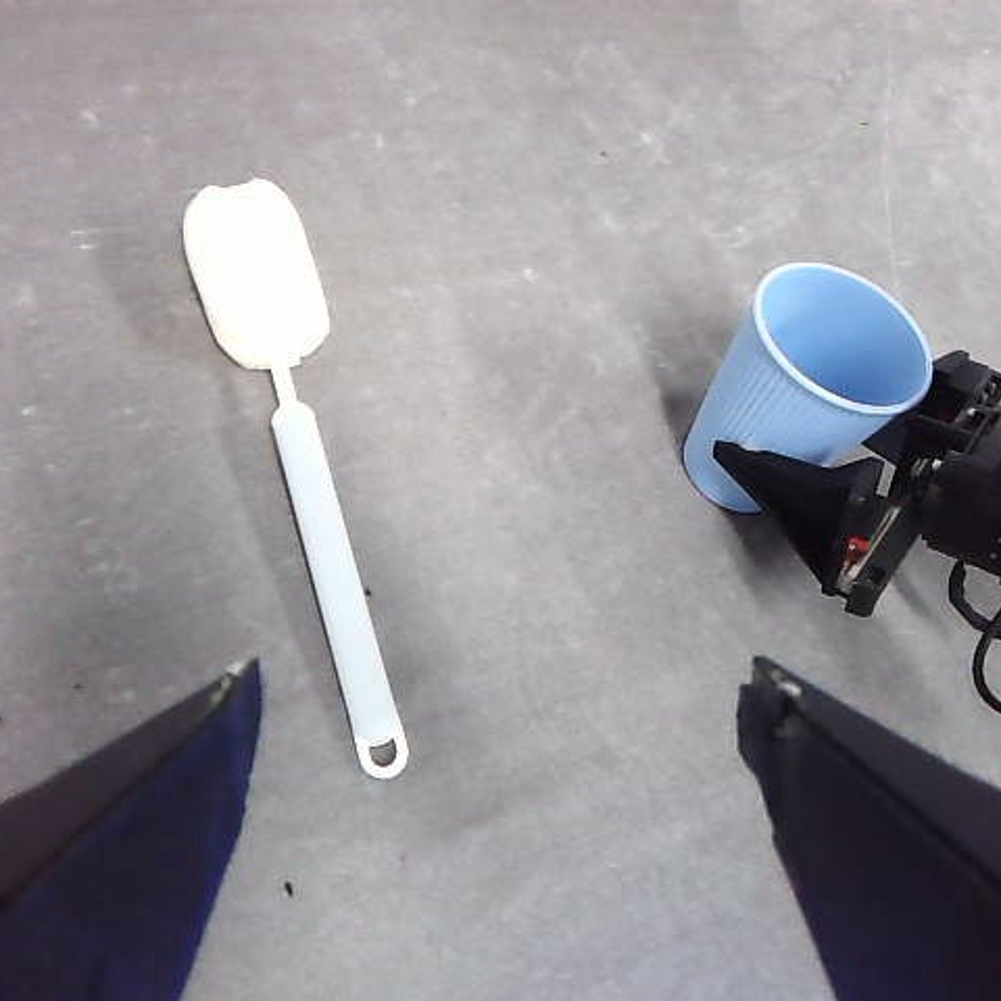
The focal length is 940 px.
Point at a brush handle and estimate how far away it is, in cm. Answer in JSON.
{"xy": [374, 718], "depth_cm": 37.3}
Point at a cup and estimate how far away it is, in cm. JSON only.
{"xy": [828, 359], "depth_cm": 46.5}
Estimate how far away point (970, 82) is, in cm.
78.1
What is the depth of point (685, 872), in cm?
38.9
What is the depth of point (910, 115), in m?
0.730
